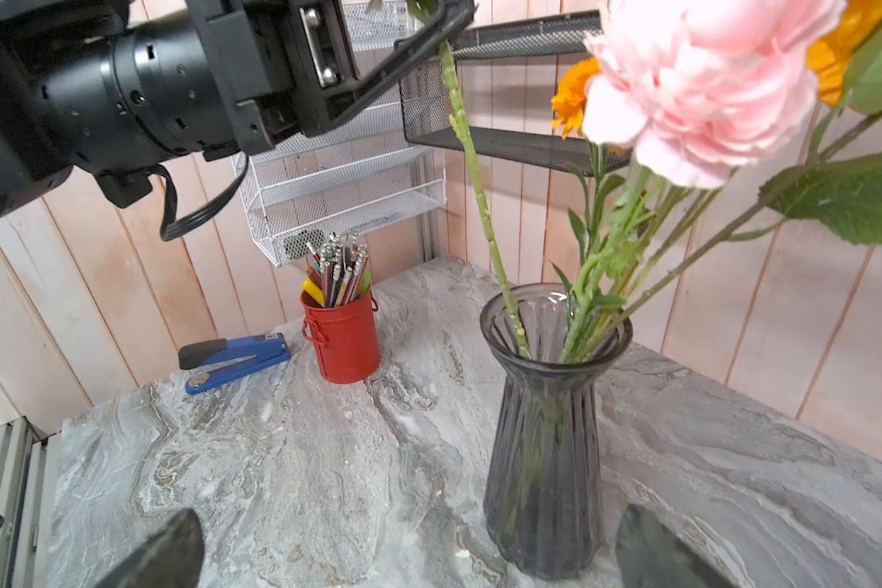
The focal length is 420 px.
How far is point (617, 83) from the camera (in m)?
0.148
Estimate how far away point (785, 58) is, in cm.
12.4
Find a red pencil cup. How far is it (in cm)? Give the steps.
Location: (339, 329)
Edges: (339, 306), (344, 383)
Size in the image = sqrt((344 - 339)^2 + (383 - 306)^2) = 77 px
Physical size: about 10.9 cm
Depth = focal length * physical size / size in the image = 420 * 10.9 / 77 = 59.5 cm
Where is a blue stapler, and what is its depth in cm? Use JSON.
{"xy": [221, 361], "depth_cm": 62.0}
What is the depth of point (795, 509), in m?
0.379
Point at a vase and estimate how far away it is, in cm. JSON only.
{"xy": [544, 471], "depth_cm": 29.3}
